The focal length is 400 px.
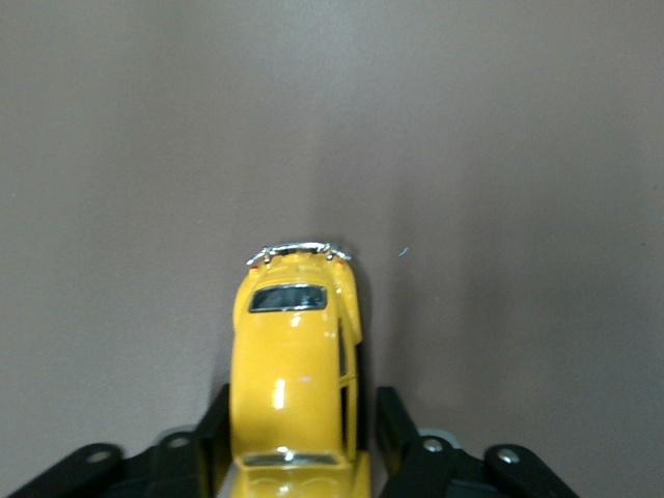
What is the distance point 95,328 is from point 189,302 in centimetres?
4.2

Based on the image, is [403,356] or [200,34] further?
[200,34]

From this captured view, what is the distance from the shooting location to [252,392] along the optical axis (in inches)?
4.91

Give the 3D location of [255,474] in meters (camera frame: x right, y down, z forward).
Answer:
(-0.025, 0.069, 0.124)

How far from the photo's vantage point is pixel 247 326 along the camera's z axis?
13.1 cm

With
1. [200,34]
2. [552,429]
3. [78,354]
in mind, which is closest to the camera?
[552,429]

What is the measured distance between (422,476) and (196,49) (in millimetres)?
206

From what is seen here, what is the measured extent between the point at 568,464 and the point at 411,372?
6.4 cm

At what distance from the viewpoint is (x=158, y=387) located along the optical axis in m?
0.164

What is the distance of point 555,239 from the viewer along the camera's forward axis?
0.163 metres

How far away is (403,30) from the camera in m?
0.190

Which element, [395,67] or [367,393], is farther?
[395,67]

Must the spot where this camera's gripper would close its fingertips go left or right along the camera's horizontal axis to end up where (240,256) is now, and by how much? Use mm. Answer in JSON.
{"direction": "left", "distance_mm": 30}

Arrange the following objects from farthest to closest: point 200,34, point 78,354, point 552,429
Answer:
point 200,34, point 78,354, point 552,429

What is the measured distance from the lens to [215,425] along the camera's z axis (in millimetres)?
128

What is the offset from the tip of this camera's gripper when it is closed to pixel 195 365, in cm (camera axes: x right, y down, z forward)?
(-4.7, -1.6, 0.0)

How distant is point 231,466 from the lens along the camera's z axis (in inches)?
5.80

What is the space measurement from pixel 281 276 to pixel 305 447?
0.054 m

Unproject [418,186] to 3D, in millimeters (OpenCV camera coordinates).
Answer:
(36, -29, 172)

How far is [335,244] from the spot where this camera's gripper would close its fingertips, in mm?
67

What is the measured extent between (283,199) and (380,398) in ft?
0.299

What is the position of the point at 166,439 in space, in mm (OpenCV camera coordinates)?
(-48, 53, 114)

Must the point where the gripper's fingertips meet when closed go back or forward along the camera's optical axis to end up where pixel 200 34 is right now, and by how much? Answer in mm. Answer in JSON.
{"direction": "forward", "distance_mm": 35}

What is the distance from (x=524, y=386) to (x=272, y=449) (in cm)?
9.6

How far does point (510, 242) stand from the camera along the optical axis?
0.538ft

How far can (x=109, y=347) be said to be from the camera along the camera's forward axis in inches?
6.66

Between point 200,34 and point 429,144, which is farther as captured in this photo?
point 200,34
